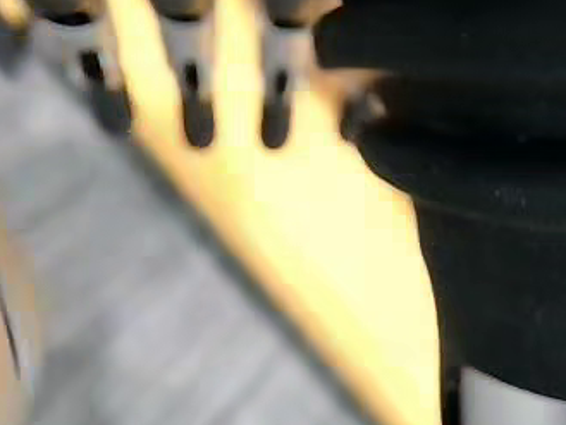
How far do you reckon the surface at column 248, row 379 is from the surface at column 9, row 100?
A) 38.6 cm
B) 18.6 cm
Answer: A) 38.6 cm
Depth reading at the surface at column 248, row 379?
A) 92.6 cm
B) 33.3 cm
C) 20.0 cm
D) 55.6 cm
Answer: D) 55.6 cm
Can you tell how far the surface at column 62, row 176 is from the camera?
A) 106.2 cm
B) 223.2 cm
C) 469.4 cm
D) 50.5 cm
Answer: D) 50.5 cm
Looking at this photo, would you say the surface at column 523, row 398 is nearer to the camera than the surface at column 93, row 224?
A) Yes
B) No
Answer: A) Yes
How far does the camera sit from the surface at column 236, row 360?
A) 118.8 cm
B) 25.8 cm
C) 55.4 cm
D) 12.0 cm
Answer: C) 55.4 cm
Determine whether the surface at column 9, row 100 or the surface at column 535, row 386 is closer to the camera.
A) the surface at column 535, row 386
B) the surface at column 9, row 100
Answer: A) the surface at column 535, row 386
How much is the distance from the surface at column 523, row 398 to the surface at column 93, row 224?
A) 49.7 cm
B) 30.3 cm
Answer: A) 49.7 cm
